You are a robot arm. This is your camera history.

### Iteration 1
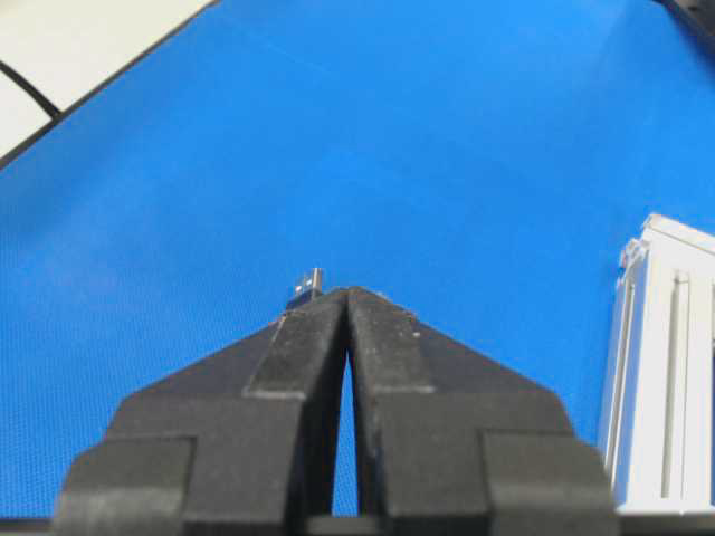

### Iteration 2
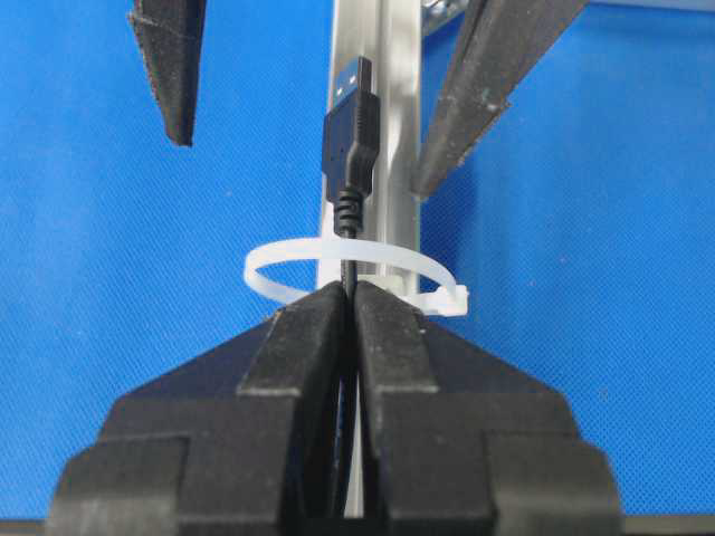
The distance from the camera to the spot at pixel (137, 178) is 0.244 m.
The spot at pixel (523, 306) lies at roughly 0.226 m from the camera.
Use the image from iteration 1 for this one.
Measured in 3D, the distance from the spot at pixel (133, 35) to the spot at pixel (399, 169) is 0.183 m.
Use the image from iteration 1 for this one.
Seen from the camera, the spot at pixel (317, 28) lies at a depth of 0.422 m.
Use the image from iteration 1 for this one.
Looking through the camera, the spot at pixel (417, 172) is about 0.351 m away.
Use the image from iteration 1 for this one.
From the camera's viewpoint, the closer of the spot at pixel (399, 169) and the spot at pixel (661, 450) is the spot at pixel (661, 450).
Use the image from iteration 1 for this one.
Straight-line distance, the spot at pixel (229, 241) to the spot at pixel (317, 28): 0.181 m.
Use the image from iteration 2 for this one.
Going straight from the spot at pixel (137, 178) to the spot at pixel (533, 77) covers 0.143 m.
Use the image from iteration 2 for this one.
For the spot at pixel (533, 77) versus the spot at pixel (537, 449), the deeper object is the spot at pixel (533, 77).
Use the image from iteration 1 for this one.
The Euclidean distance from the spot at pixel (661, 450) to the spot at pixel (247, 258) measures 0.171 m.
